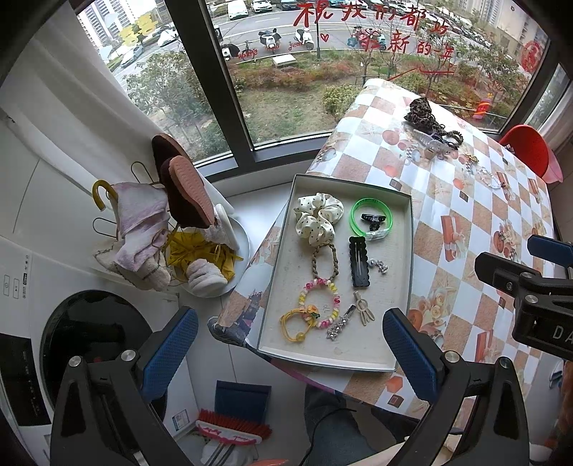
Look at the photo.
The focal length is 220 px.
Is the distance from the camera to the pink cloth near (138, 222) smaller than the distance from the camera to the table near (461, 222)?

nope

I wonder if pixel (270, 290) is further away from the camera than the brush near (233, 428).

nope

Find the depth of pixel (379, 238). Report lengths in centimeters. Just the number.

34.8

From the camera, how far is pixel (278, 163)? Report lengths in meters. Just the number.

0.921

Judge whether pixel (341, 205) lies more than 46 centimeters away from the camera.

nope

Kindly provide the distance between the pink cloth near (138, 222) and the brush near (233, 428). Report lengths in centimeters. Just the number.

80.1

